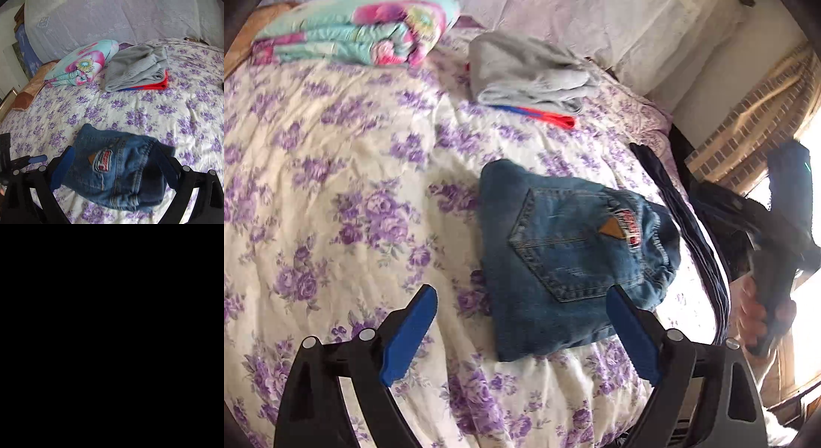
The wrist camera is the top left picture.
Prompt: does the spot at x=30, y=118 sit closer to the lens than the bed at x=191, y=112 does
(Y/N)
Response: N

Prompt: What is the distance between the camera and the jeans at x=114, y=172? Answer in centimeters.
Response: 16.0 cm

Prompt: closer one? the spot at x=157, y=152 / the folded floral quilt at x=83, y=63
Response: the spot at x=157, y=152

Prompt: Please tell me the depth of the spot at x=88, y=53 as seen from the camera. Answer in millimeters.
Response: 527 mm

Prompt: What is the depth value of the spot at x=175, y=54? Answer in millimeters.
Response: 443 mm

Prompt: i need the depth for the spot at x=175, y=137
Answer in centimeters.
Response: 23.0 cm

